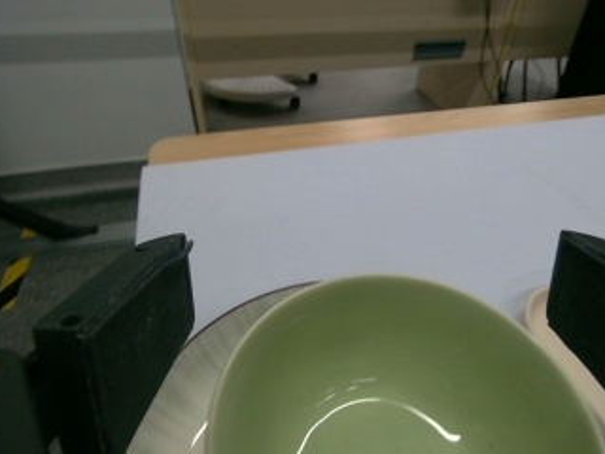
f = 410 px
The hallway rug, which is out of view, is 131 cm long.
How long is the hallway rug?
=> The hallway rug is 131 cm long.
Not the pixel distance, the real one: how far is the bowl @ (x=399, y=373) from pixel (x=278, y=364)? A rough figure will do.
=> approx. 6 centimetres
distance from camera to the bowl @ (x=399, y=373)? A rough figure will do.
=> approx. 18 centimetres
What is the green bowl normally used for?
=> It is normally used for holding or serving food such as soup or cereal.
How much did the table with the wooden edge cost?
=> I can't tell what the table cost from the photo.
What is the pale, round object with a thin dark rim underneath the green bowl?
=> A plate
